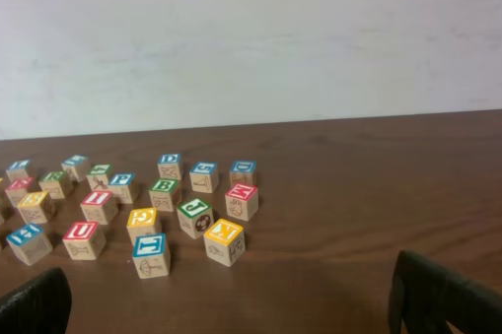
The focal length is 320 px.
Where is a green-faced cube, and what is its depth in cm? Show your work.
Position in the image: (195, 212)
Edges: (183, 228), (206, 203)
Size in pixels = sqrt((206 - 183)^2 + (228 - 203)^2) = 34 px
Actual size: about 3.9 cm
Distance = focal length * actual size / size in pixels = 320 * 3.9 / 34 = 36.7 cm
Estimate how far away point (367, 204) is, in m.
0.381
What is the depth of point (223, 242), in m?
0.308
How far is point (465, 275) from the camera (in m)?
0.283
